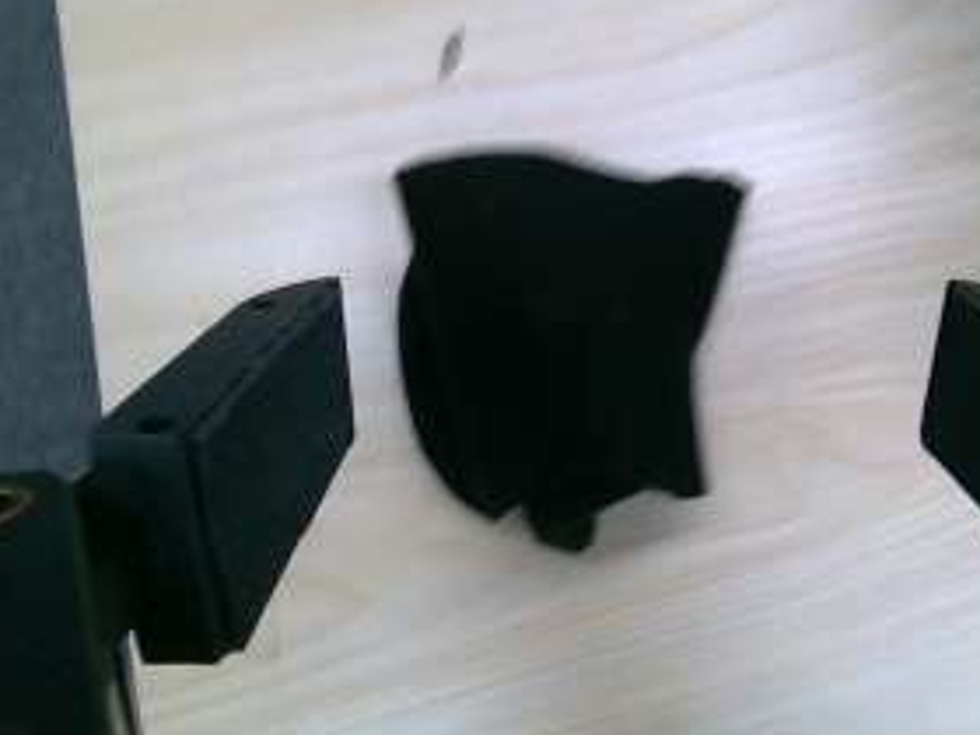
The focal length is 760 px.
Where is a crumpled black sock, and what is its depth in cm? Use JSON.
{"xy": [551, 337], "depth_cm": 20.4}
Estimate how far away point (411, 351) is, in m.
0.205
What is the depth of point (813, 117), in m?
0.223
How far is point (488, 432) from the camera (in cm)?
19.9
